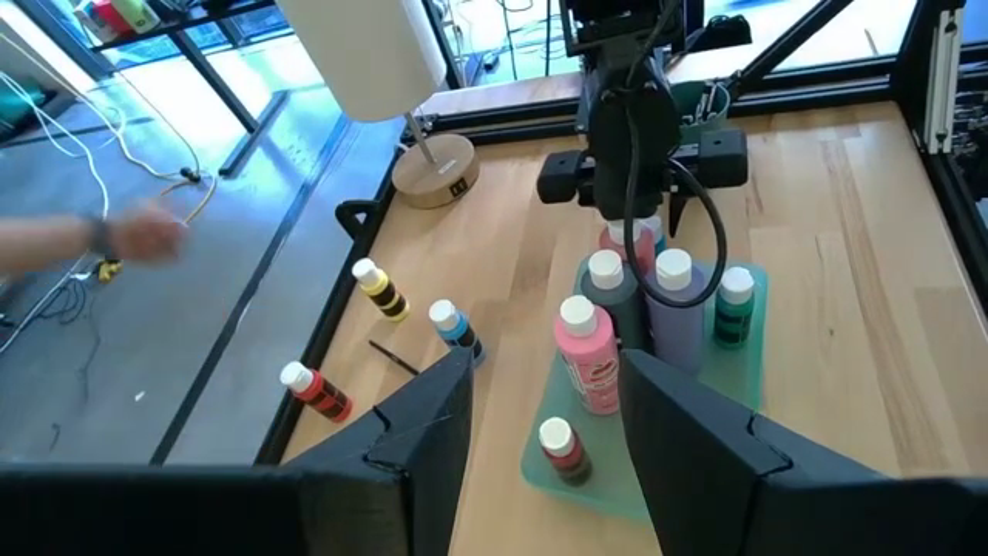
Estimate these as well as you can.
After a horizontal flip of the picture, which one should I tell a viewer is the rightmost, the pink bottle @ <584, 329> or the green bottle @ <735, 292>?
The pink bottle.
If the camera pans right, does the green bottle @ <735, 292> leave the frame later or earlier than whatever is at the centre right now?
Later.
